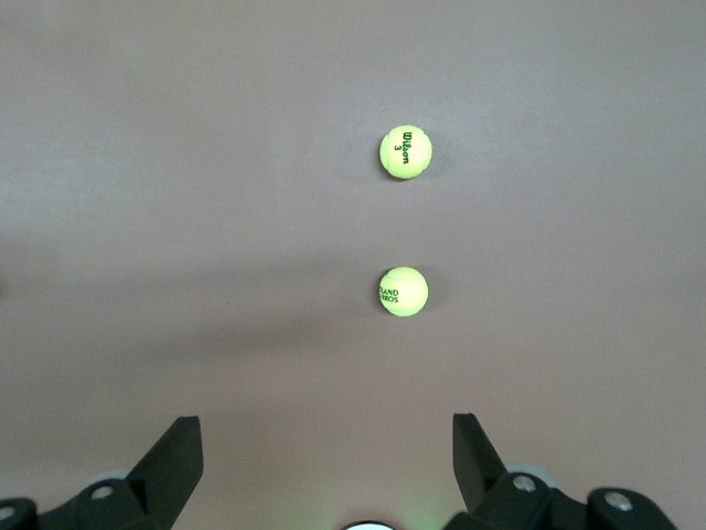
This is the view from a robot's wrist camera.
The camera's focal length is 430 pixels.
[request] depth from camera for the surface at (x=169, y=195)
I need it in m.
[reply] 0.608 m.
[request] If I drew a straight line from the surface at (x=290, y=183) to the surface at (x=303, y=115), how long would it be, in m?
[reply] 0.095 m.
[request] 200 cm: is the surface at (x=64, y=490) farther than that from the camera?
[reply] No.
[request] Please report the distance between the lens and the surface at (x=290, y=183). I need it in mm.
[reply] 605 mm.
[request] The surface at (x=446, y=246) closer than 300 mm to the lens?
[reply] No.
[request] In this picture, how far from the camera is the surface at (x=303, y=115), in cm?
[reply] 58.7 cm.
